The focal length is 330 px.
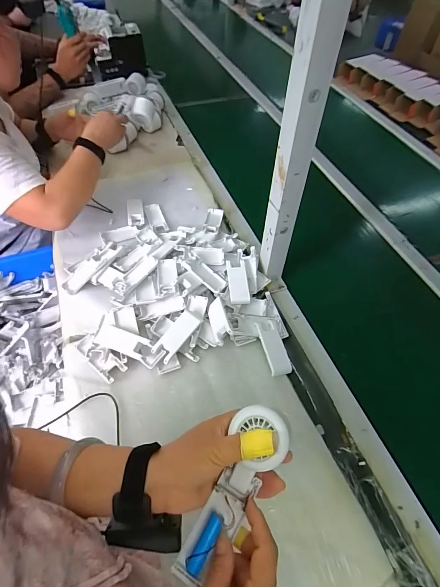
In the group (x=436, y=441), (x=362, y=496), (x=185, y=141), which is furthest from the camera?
(x=185, y=141)

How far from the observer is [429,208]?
1.136 meters

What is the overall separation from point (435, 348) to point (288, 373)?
1.538 ft

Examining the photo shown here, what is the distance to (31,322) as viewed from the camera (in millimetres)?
774

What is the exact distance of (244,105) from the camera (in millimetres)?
1251

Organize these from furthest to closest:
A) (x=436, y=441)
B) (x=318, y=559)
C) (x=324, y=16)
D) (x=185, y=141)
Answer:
1. (x=185, y=141)
2. (x=436, y=441)
3. (x=318, y=559)
4. (x=324, y=16)

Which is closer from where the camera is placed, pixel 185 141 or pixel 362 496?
pixel 362 496

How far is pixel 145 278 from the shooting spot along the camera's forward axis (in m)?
0.655

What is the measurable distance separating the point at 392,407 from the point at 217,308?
0.540m

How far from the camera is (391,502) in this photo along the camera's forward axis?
1.548 feet

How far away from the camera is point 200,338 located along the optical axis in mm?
599

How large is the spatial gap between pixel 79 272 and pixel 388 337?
761 millimetres

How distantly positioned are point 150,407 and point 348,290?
0.581 m

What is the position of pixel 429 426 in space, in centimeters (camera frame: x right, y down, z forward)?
(49.2, 31.3, 76.8)

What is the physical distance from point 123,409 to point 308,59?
1.829 feet

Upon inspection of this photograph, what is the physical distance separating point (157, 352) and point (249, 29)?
2.643 metres

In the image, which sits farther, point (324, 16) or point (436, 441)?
point (436, 441)

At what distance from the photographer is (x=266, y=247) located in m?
0.640

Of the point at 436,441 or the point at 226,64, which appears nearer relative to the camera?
the point at 436,441

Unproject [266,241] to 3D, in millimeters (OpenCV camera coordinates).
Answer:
(90, -100, 630)

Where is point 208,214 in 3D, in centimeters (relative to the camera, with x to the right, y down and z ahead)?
(-2.8, -19.3, 80.1)

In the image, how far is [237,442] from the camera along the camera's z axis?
302 millimetres

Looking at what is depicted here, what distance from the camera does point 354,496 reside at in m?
0.469
